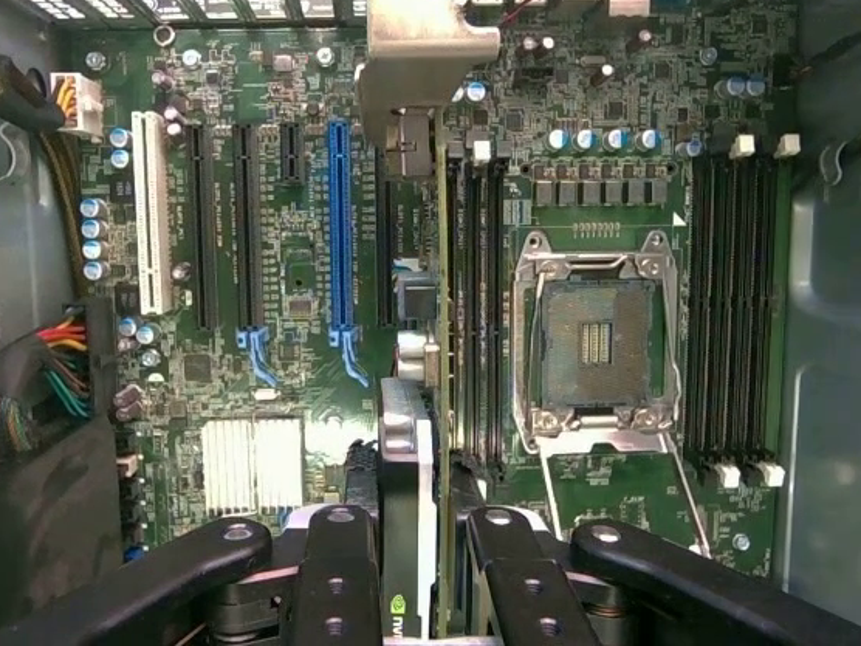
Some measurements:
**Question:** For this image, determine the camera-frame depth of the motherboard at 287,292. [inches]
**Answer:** about 10.9 inches

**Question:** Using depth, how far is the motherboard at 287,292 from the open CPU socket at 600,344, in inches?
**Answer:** about 5.7 inches

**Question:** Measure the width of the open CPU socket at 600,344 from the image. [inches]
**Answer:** about 3.0 inches

